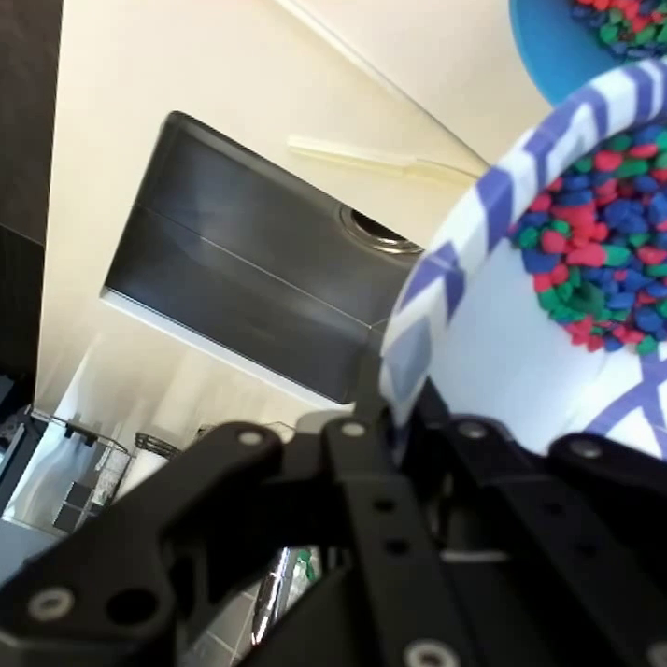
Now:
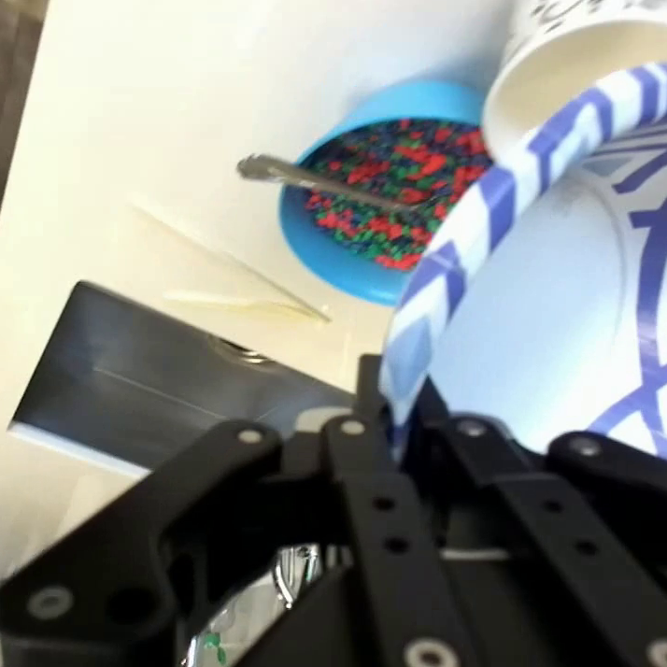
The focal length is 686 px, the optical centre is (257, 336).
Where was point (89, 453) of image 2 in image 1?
[188, 333]
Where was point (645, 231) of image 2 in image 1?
out of view
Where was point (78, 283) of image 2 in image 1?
[175, 117]
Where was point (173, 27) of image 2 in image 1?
out of view
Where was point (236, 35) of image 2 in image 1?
out of view
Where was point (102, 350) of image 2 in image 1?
[211, 218]
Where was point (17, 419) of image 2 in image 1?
[110, 287]
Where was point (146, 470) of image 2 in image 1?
[250, 359]
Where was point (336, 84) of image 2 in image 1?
out of view
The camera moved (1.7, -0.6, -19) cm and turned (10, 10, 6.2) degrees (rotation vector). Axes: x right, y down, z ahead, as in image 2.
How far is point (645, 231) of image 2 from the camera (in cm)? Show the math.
In image 1: out of view, so can't triangulate
Depth by eye ≈ 18.7 cm
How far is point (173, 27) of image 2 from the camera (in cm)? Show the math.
In image 1: out of view, so can't triangulate
Depth by eye ≈ 42.6 cm
